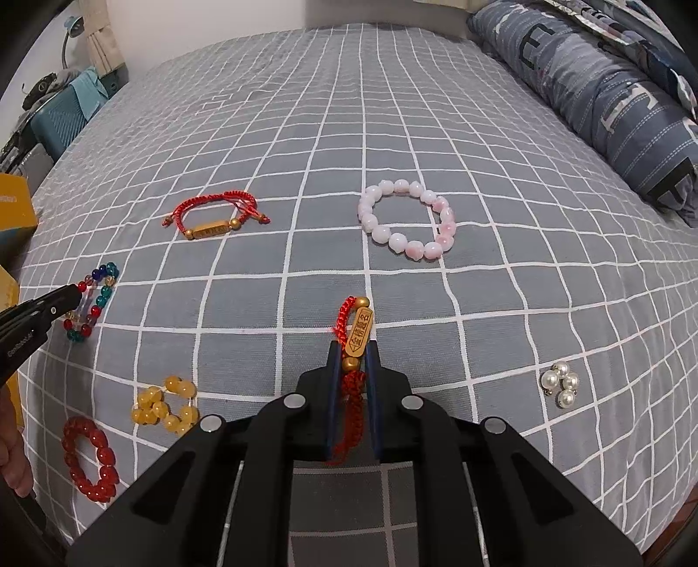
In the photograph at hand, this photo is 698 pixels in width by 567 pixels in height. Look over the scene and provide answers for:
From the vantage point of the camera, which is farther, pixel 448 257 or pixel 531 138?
pixel 531 138

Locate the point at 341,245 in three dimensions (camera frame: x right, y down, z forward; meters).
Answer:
(-0.009, -0.025, 0.175)

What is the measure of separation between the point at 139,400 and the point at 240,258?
11.6cm

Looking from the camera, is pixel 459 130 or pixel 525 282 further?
pixel 459 130

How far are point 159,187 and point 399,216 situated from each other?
0.26m

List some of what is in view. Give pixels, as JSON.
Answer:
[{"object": "red cord bracelet", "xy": [354, 345]}]

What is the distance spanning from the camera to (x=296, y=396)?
0.264ft

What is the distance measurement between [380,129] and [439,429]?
30.7 cm

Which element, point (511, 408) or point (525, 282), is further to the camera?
point (525, 282)

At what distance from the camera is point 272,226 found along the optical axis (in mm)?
184

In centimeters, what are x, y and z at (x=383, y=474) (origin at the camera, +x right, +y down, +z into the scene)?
(1.3, 9.1, 10.5)

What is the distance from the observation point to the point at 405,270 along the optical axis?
0.542ft

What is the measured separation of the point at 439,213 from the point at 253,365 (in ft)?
0.54

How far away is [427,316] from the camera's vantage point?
0.15m

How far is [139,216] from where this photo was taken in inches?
7.82

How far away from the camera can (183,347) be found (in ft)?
0.43

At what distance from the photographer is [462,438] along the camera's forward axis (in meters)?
0.07

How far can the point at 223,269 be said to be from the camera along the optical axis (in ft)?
0.53
